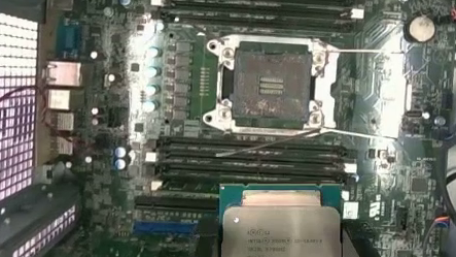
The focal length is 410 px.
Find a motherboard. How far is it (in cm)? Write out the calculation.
Location: (226, 74)
Edges: (54, 115), (446, 124)
Span in pixels = √((446 − 54)² + (124 − 115)²) = 392 px
Actual span ≈ 30.2 cm
Distance = focal length × actual span ÷ span in pixels = 410 × 30.2 ÷ 392 = 31.6 cm
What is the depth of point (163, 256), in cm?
27.2
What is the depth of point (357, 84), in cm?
32.1
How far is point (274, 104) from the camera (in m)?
0.318
